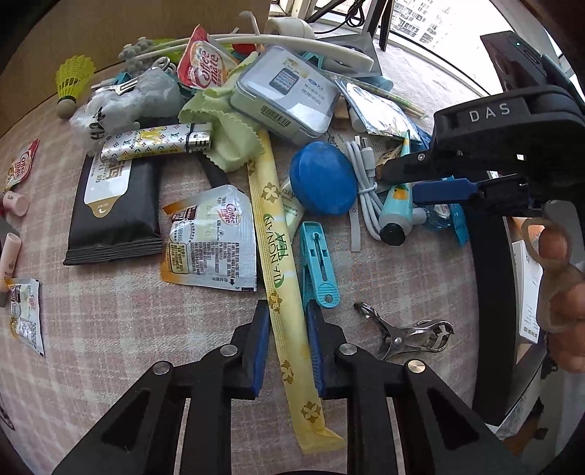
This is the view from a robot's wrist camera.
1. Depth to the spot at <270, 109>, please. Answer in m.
0.121 m
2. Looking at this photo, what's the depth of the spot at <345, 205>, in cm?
13.9 cm
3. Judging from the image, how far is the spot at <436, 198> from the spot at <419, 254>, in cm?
4.9 cm
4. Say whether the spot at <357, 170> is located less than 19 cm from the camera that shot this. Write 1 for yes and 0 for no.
1
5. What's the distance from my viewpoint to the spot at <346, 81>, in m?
0.167 m
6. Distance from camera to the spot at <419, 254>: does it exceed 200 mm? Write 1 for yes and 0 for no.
0
